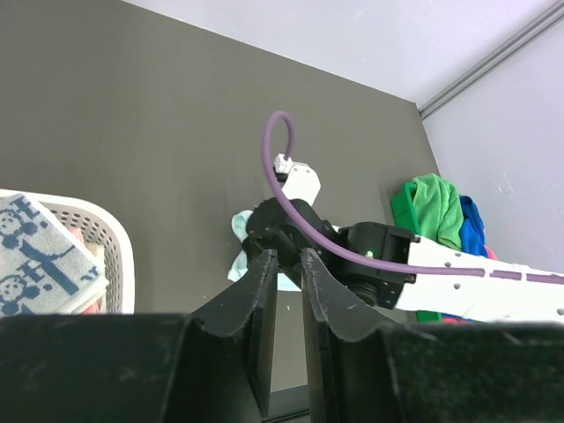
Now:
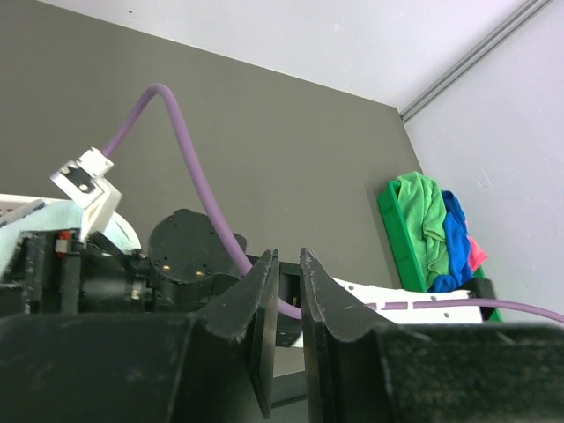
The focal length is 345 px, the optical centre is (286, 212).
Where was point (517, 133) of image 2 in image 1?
[546, 138]
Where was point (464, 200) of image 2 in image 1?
[482, 206]
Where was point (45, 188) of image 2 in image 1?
[34, 177]
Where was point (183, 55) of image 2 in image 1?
[192, 38]
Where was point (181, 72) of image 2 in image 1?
[189, 56]
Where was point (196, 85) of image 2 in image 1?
[205, 70]
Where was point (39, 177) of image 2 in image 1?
[28, 165]
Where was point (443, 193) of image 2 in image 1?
[461, 198]
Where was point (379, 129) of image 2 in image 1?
[396, 125]
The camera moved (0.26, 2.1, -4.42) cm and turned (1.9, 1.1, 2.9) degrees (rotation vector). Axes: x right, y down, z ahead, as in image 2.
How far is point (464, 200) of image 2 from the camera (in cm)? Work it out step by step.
Same point in image 1: (482, 206)
Lens distortion: small
Corrected for the turn = (482, 206) rotated by (-1.9, -1.1, -2.9) degrees = (473, 208)
Parallax in x = 473 - 464 = 9 px, too small to triangulate
Depth by eye: about 98.8 cm
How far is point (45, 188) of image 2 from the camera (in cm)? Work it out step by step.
Same point in image 1: (34, 177)
Lens distortion: small
Corrected for the turn = (34, 177) rotated by (-1.9, -1.1, -2.9) degrees = (23, 201)
Parallax in x = 23 - 45 = -22 px
Pixels from centre = 23 - 286 = -263 px
Depth = (focal length * move right - pixels from centre * move ahead) / parallax = (345 * 0.26 - (-263) * (-4.42)) / (-22) = (89.7 - 1162.46) / (-22) = -1072.76 / (-22) = 48.8 cm
